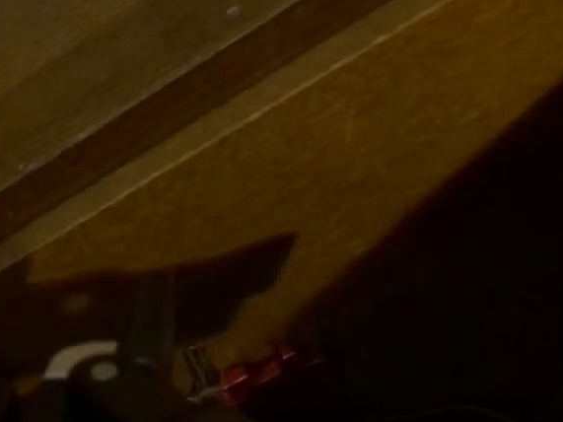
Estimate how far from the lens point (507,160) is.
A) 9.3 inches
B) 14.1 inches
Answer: A) 9.3 inches
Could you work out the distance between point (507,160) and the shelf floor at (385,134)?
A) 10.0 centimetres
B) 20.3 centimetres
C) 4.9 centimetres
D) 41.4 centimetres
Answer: C) 4.9 centimetres
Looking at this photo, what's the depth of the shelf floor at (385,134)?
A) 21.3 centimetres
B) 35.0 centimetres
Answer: A) 21.3 centimetres
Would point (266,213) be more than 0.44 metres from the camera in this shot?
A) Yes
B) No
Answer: B) No
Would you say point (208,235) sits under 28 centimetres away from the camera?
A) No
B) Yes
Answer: B) Yes
